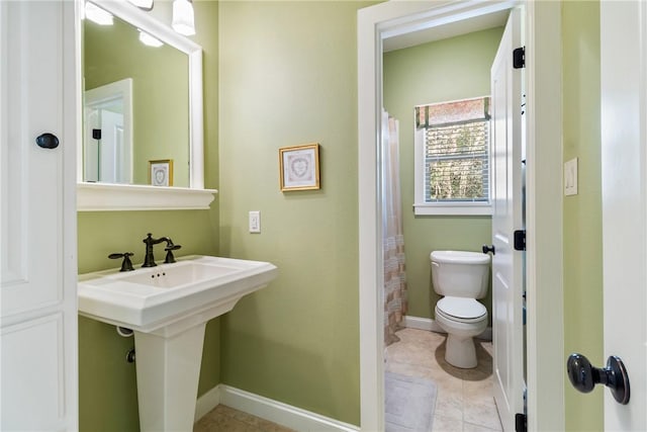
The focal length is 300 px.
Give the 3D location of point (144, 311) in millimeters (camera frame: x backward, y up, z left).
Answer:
(-867, -275, 519)

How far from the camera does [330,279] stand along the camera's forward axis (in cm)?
155

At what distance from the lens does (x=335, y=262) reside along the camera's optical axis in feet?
5.03

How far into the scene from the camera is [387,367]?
224 centimetres

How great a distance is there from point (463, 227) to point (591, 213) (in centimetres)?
199

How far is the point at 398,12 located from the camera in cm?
135

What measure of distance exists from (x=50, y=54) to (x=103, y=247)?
923 millimetres

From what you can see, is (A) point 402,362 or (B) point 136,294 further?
(A) point 402,362

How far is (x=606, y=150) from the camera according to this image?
0.47 m

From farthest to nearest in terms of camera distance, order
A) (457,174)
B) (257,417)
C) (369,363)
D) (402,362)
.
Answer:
(457,174), (402,362), (257,417), (369,363)

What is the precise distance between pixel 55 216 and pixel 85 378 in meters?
1.02

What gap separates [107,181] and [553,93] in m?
1.81

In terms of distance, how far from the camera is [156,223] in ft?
4.91

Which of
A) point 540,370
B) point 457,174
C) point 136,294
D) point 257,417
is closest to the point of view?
point 136,294

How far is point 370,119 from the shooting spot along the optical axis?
4.62 ft

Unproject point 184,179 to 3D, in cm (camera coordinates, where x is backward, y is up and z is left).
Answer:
(-165, 20, 77)

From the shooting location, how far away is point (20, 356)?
1.82 ft

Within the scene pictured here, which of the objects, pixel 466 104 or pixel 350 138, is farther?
pixel 466 104

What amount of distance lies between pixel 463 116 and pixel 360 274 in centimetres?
204

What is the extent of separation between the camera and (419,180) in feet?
9.55

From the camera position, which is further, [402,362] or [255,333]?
[402,362]

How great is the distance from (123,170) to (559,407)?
2.01 m

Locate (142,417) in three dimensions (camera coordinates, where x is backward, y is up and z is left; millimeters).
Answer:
(-1239, -832, 750)
